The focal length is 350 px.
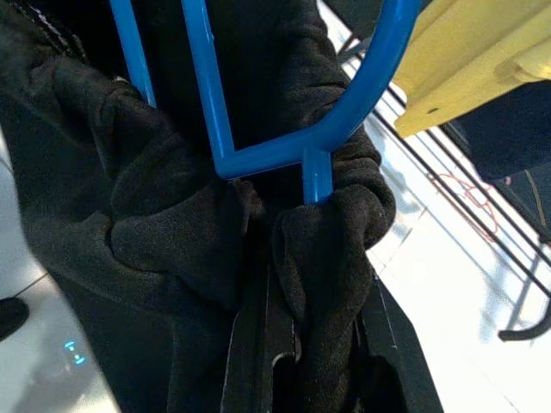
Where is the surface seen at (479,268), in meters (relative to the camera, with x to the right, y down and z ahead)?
(0.596, 0.192, 1.007)

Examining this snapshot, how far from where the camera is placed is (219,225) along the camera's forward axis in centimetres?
9.1

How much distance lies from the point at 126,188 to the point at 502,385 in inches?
44.35

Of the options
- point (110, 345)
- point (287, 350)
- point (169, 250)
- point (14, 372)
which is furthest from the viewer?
point (14, 372)

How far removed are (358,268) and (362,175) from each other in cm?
3.2

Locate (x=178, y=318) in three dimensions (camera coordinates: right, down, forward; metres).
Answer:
(-0.025, 0.030, 0.089)

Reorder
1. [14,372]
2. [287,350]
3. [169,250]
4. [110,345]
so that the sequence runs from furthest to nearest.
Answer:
[14,372]
[110,345]
[169,250]
[287,350]

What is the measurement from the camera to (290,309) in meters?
0.068

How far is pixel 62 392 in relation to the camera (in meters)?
0.602

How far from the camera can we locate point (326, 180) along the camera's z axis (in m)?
0.079

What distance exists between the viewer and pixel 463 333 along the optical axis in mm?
912

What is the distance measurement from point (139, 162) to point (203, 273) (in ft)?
0.121

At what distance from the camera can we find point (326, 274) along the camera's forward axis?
68 millimetres

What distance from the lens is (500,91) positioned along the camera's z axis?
65.0 cm

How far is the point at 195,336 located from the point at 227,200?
0.036 meters

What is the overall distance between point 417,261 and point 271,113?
934 millimetres

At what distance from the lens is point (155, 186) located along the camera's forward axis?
3.80 inches

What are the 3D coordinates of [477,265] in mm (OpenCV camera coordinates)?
(591, 185, 1008)

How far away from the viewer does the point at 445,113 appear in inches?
29.54

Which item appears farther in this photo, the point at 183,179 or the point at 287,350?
the point at 183,179

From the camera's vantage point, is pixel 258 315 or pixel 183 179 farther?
pixel 183 179

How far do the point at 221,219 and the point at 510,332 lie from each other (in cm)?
112.0

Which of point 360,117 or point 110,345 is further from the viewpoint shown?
point 110,345
